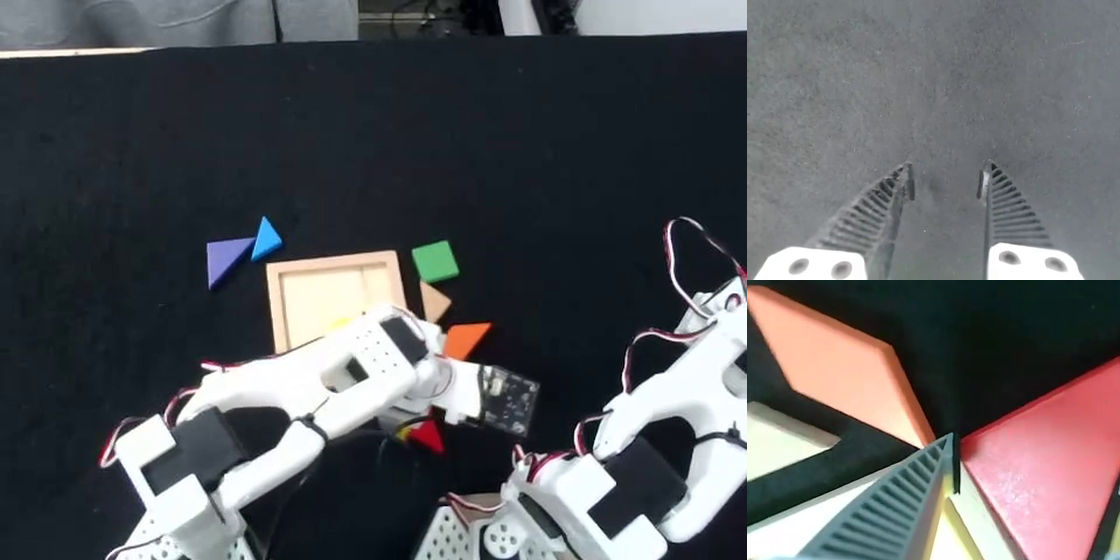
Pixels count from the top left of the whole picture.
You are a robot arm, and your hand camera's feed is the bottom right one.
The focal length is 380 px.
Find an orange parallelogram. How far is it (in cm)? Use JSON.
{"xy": [833, 363], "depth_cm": 11.8}
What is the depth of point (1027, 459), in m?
0.117
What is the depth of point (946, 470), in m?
0.111
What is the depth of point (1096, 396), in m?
0.105
